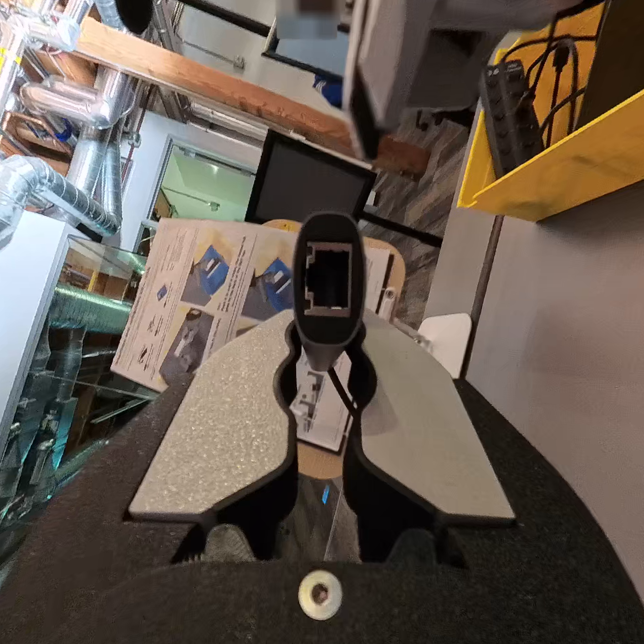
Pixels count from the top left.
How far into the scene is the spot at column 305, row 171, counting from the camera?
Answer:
101.1 centimeters
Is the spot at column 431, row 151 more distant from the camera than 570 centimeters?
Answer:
no
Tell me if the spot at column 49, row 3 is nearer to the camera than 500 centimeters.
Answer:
yes
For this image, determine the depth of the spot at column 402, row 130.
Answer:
418.1 centimeters
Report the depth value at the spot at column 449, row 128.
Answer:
285.6 centimeters
